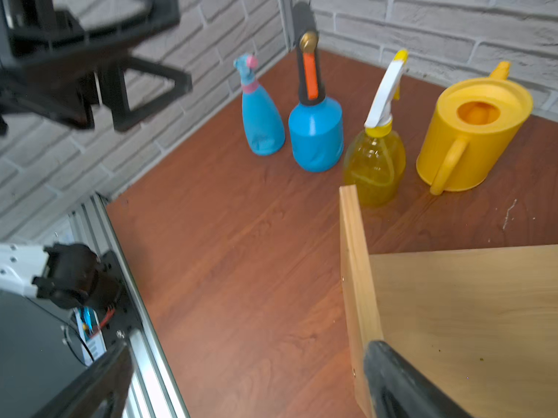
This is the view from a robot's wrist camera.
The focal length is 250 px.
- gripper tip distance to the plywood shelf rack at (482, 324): 28.8 centimeters.
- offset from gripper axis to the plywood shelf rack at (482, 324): Right 23.5 centimeters, then down 11.6 centimeters.
